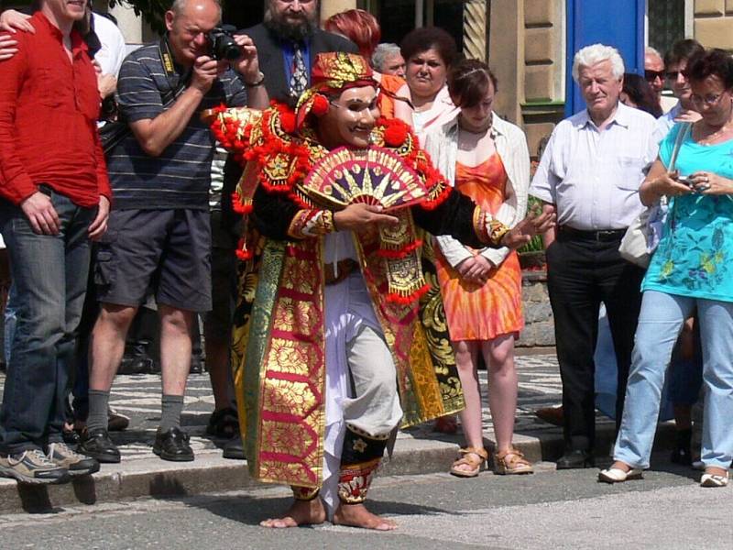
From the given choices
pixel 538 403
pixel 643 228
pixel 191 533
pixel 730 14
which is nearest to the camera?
pixel 191 533

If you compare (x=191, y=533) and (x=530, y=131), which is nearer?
(x=191, y=533)

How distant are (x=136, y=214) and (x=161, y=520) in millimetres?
2310

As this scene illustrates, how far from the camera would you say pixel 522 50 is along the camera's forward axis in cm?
4934

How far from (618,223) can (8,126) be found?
4760 millimetres

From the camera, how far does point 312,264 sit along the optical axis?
50.6ft

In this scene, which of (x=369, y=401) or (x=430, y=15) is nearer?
(x=369, y=401)

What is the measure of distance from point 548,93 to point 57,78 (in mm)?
32954

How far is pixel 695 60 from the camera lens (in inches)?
728

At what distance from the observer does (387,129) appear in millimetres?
15602

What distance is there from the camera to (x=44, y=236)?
1565 centimetres

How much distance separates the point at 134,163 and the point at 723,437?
3.19 m

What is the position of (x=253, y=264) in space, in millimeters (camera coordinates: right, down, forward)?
(-462, -43, 15703)

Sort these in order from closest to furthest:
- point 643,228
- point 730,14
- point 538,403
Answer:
point 643,228
point 538,403
point 730,14

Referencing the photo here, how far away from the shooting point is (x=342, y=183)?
1516 cm

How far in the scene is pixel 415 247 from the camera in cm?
1554

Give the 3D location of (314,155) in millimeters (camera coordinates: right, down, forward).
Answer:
(-206, -476, 15312)

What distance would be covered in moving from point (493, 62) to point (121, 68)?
3165cm

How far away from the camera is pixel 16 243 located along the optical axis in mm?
15656

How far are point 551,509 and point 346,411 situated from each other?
1620 millimetres

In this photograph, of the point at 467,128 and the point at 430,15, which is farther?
the point at 430,15

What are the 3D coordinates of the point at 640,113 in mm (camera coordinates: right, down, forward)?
(1413, -833, 19797)

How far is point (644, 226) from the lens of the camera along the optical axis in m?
18.7
